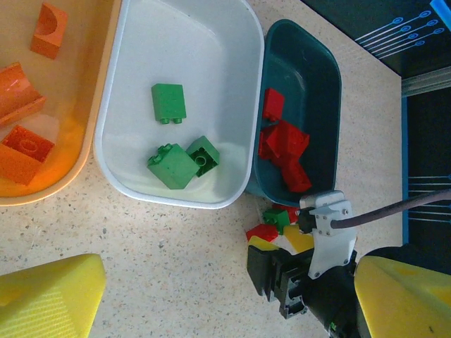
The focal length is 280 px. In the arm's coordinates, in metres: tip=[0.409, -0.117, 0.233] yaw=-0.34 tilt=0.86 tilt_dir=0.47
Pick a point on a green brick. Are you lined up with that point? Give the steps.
Green brick: pixel (168, 98)
Spot straight below the gripper: (89, 222)
Gap right in the image ~ 0.068 m
Gap up in the image ~ 0.133 m
Image right, in the arm's axes = (cos(yaw), sin(yaw)) = (cos(-0.34), sin(-0.34)) = (0.943, -0.333)
Image up, in the arm's axes = (-sin(yaw), cos(yaw)) = (0.333, 0.943)
Move = gap right * image right + gap up * image up = 0.068 * (0.943, -0.333) + 0.133 * (0.333, 0.943) = (0.108, 0.103) m
New position = tip + move = (0.409, -0.117) + (0.108, 0.103) = (0.517, -0.014) m
Distance to move = sqrt(0.108**2 + 0.103**2) = 0.149 m
Lined up (within 0.02 m)? 0.149 >= 0.02, so no
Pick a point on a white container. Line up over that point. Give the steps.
White container: pixel (201, 45)
Spot straight below the gripper: (89, 222)
Gap right in the image ~ 0.116 m
Gap up in the image ~ 0.217 m
Image right, in the arm's axes = (cos(yaw), sin(yaw)) = (cos(-0.34), sin(-0.34)) = (0.943, -0.333)
Image up, in the arm's axes = (-sin(yaw), cos(yaw)) = (0.333, 0.943)
Move = gap right * image right + gap up * image up = 0.116 * (0.943, -0.333) + 0.217 * (0.333, 0.943) = (0.182, 0.166) m
New position = tip + move = (0.409, -0.117) + (0.182, 0.166) = (0.591, 0.049) m
Distance to move = sqrt(0.182**2 + 0.166**2) = 0.246 m
Lined up to begin with (within 0.02 m)? 0.246 >= 0.02, so no
